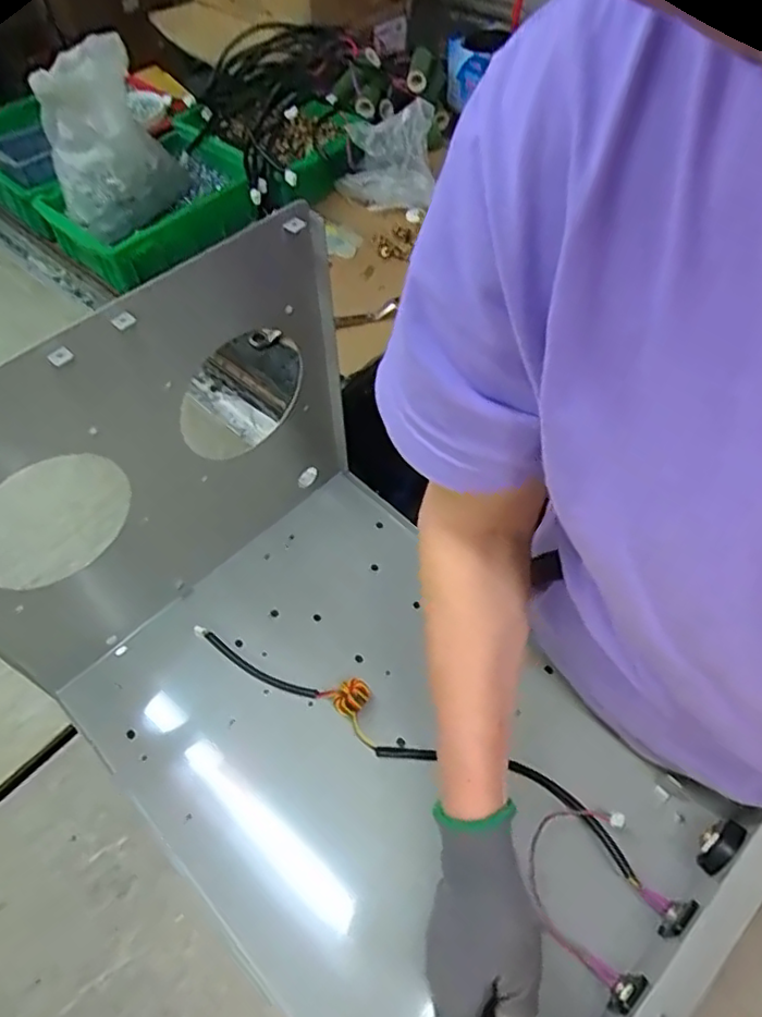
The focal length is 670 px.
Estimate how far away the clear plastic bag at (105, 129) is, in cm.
76.8
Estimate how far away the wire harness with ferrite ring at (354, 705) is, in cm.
52.0
